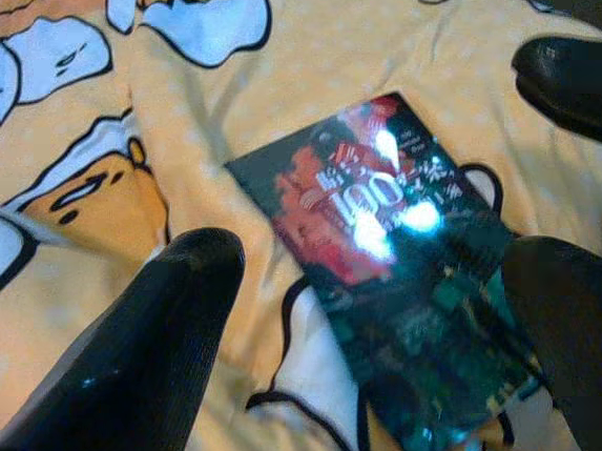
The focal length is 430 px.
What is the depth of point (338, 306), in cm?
22.5
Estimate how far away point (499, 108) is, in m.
0.313
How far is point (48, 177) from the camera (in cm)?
28.9
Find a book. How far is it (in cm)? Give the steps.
Location: (397, 243)
Edges: (322, 120), (496, 413)
Size in pixels = √((496 − 322)² + (413 − 120)²) = 341 px
Actual size ≈ 20.3 cm
Depth = focal length × actual size / size in pixels = 430 × 20.3 / 341 = 25.6 cm
